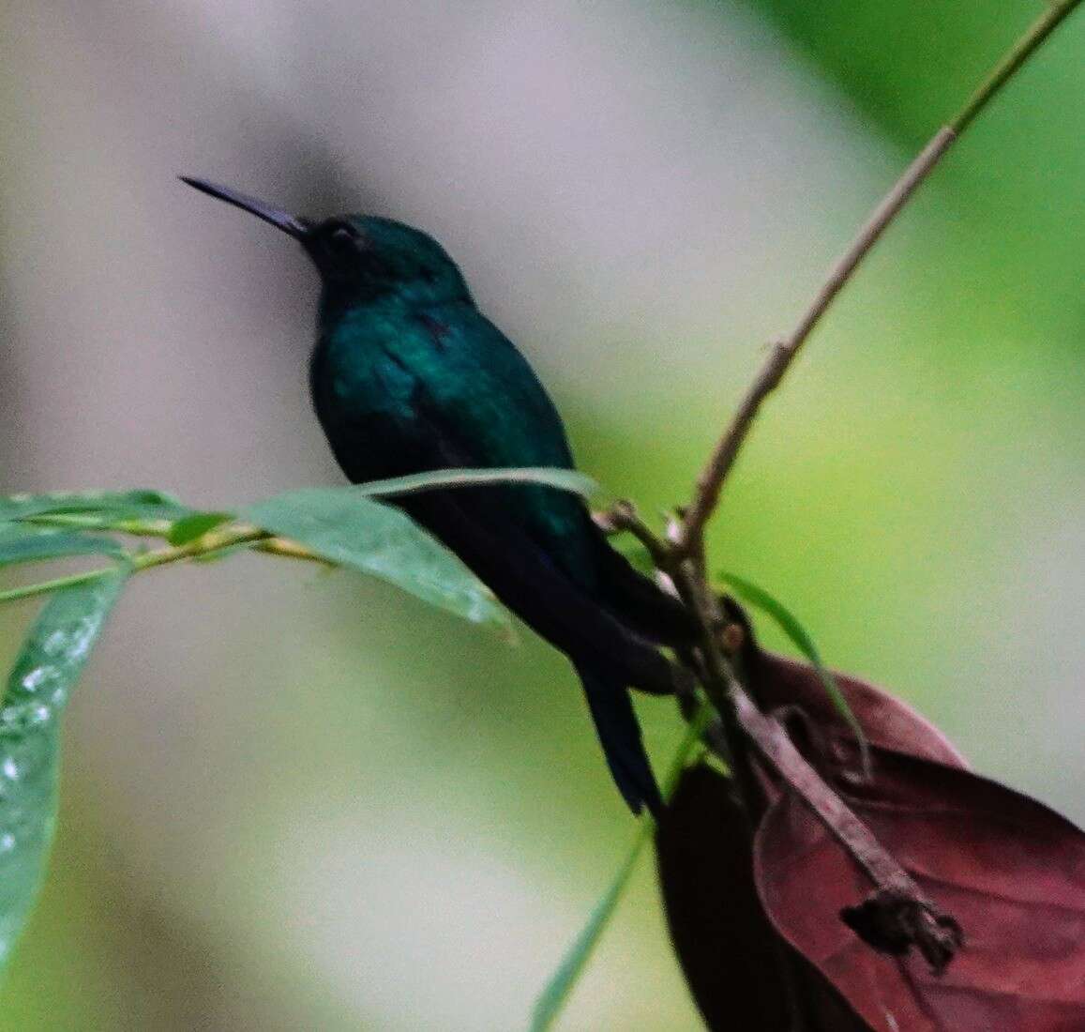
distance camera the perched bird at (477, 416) roughly 31.0 centimetres
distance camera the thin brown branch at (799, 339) roughly 28.3 centimetres
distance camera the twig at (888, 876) roughly 26.5 centimetres
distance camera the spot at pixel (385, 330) roughly 32.6 centimetres
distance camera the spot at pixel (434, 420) roughly 31.0 centimetres
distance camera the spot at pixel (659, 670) roughly 28.6 centimetres
